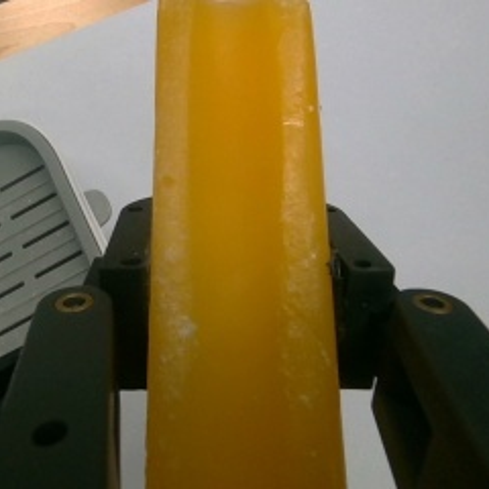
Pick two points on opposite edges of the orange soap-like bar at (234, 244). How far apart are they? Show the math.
Actual span ≈ 3.2 cm
Endpoints: (153, 244), (327, 244)
Span in the image = 327 − 153 = 174 px
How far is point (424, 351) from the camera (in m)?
0.07
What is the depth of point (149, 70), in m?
0.29
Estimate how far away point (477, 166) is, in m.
0.30
